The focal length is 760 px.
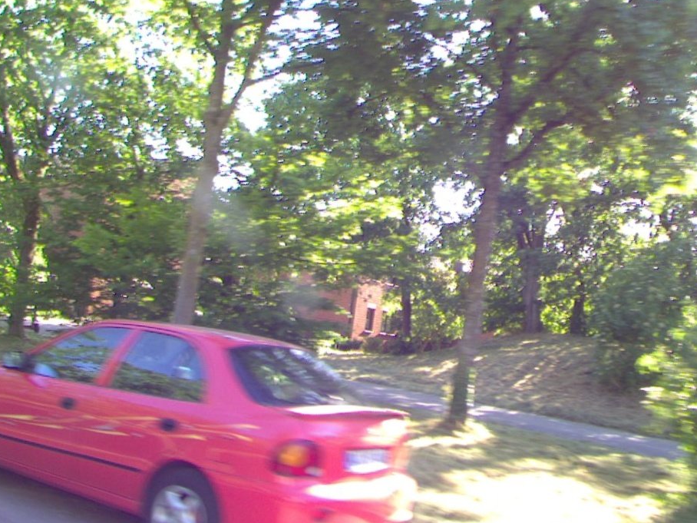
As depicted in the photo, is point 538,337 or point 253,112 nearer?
point 253,112

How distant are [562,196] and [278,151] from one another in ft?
17.9

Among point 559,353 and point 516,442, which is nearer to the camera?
point 516,442

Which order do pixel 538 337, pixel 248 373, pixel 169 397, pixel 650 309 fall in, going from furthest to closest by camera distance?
pixel 538 337 > pixel 650 309 > pixel 169 397 > pixel 248 373

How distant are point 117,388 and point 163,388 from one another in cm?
33

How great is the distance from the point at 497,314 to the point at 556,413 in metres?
14.9

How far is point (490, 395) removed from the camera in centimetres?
1893

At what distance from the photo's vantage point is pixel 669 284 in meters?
17.8

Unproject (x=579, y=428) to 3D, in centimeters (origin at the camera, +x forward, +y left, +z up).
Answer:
(1577, -494, -343)

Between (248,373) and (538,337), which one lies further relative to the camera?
(538,337)

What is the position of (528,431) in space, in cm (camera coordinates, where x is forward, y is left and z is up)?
(1396, -340, -307)

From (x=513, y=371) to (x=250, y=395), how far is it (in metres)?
17.9

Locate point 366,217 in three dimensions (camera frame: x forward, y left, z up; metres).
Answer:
(16.84, -0.42, 0.92)

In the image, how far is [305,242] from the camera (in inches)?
519

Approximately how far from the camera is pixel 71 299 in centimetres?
1465

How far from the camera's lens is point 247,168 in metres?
15.7

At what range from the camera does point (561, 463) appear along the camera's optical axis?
382 inches

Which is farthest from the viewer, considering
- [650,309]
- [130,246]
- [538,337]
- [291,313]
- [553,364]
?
[538,337]

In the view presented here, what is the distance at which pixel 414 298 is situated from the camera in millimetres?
31996

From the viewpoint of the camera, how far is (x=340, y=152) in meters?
14.1

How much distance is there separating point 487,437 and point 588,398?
8.42 meters

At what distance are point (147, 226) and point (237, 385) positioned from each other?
740 cm

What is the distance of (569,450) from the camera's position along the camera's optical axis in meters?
11.3
